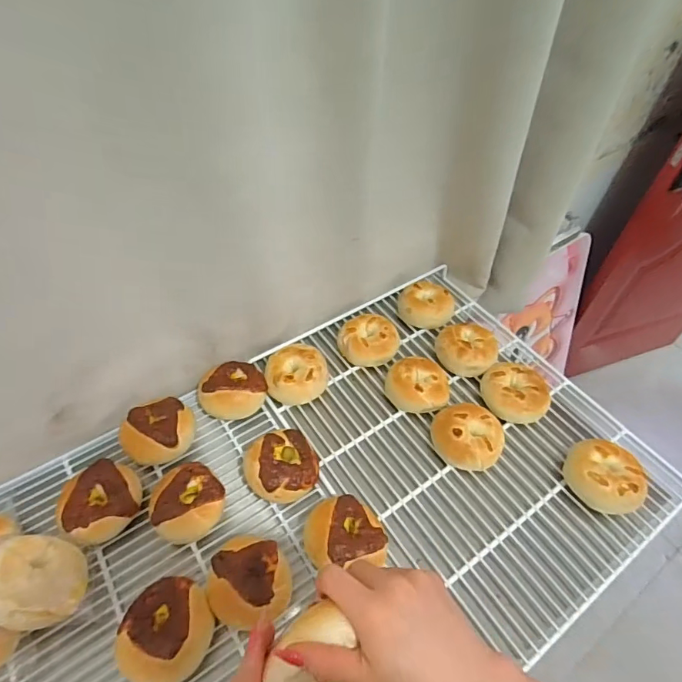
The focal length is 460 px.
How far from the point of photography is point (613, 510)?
0.655 m

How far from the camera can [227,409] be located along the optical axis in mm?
732

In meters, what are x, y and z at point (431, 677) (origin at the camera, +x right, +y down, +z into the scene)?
(0.054, 0.200, 0.272)

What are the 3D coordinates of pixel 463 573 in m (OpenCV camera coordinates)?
(0.167, 0.315, 0.621)

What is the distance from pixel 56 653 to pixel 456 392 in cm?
66.8

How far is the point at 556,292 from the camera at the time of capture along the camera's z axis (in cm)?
125.2

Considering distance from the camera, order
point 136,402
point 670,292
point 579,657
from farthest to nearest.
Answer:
point 670,292, point 579,657, point 136,402

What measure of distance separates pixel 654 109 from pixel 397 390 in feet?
2.942

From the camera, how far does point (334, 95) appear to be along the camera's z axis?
0.554 m

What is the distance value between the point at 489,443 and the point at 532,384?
0.139 metres

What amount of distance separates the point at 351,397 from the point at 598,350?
1.460 metres

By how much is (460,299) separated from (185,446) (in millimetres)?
612

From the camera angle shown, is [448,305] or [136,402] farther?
[448,305]

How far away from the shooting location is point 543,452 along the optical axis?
73.9 cm

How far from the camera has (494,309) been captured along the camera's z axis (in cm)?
96.3

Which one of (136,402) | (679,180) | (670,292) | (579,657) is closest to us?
(136,402)

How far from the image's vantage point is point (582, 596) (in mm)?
604

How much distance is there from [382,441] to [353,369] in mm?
145

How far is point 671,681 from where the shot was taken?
46.90 inches

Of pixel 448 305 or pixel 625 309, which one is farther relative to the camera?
pixel 625 309

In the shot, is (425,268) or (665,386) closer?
(425,268)

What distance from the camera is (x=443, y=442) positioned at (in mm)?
712

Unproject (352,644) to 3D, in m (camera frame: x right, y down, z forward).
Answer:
(0.007, 0.192, 0.289)
